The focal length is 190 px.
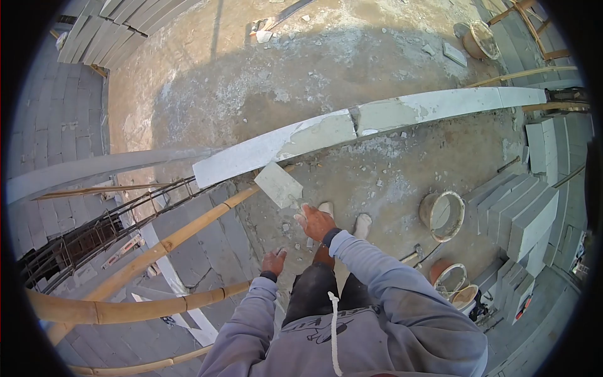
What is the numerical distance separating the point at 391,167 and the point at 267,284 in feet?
2.76

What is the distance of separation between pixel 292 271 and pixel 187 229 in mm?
796

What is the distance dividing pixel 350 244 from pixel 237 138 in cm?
83.8

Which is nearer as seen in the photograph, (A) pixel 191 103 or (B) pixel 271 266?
(B) pixel 271 266

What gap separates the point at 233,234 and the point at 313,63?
98.9 centimetres

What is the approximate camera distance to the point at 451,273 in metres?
0.96

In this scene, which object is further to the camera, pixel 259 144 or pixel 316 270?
pixel 316 270

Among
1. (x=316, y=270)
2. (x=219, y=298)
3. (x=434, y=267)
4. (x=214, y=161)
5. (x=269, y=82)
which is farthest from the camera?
(x=434, y=267)

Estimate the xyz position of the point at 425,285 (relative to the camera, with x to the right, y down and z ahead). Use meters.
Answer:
(0.206, 0.166, 0.250)

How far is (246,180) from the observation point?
1025mm

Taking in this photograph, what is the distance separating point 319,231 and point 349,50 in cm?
91.2

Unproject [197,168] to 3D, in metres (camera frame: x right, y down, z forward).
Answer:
(-0.394, -0.071, 0.640)

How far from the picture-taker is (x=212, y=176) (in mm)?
635

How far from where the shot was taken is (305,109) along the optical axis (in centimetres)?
92.2

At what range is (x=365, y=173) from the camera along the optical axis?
0.98 metres

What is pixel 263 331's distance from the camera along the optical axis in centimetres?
32.5

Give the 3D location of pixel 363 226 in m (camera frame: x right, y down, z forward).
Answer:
(0.330, 0.213, 1.017)

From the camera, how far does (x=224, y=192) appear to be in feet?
3.25

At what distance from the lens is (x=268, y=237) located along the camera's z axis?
109.3 centimetres

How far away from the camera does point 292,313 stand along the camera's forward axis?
1.759ft

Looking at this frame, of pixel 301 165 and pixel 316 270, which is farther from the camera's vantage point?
pixel 301 165

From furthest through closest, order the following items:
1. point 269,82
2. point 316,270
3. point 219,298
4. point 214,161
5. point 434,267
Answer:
1. point 434,267
2. point 269,82
3. point 316,270
4. point 214,161
5. point 219,298

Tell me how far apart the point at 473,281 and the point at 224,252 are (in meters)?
1.76
